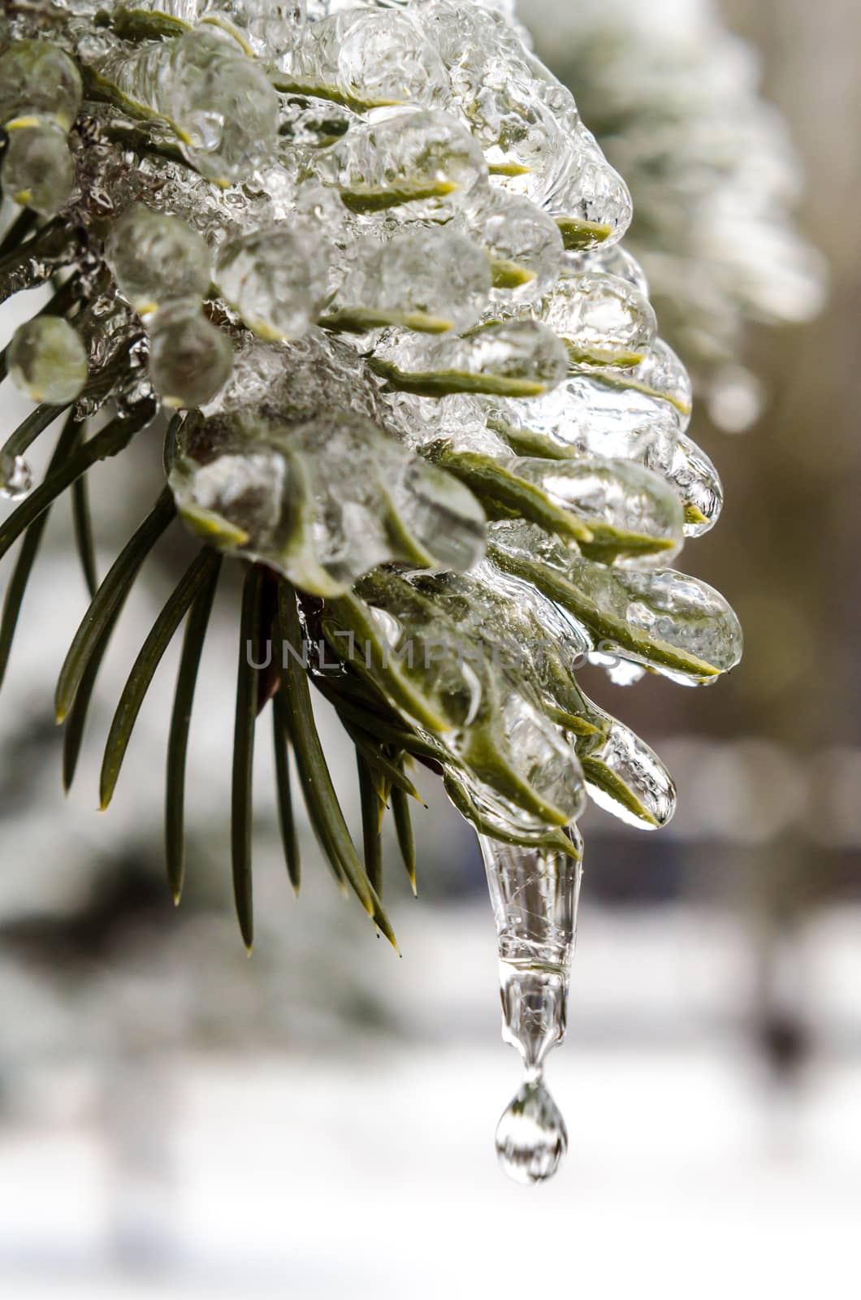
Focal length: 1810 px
Operator: does the pine needle at (246, 749) exceed 10 cm in distance from the camera
Robot: Nope.
Operator: what depth is the water droplet at (531, 1135) at
Measure in centimeters.
Robot: Approximately 8.3 cm.
Operator: what's the real distance the pine needle at (246, 749) to the water droplet at (531, 1135)
Measure in centimeters.
Robot: Approximately 2.2 cm.
